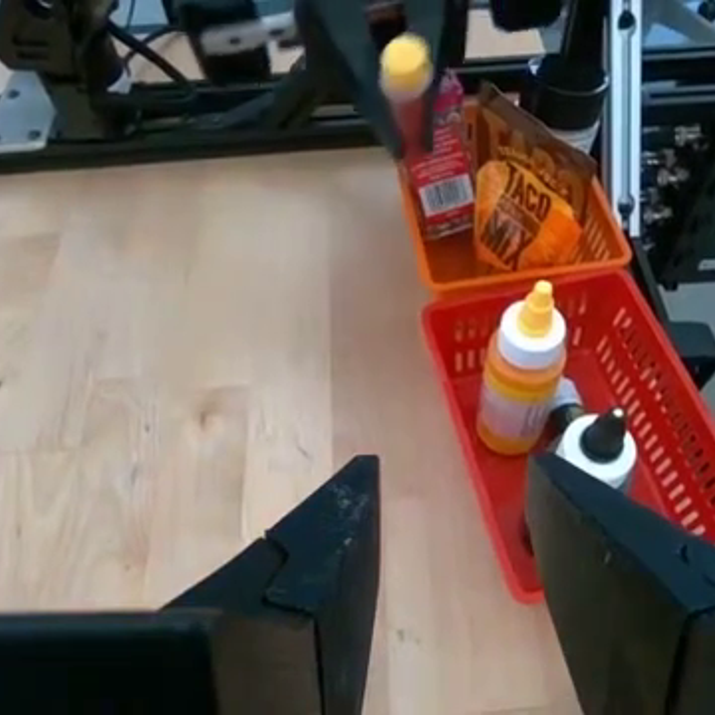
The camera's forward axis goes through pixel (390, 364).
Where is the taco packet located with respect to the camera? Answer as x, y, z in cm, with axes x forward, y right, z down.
(35.0, 6.8, -8.4)
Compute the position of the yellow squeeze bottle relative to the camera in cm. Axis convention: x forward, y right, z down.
(27.4, 5.5, 0.3)
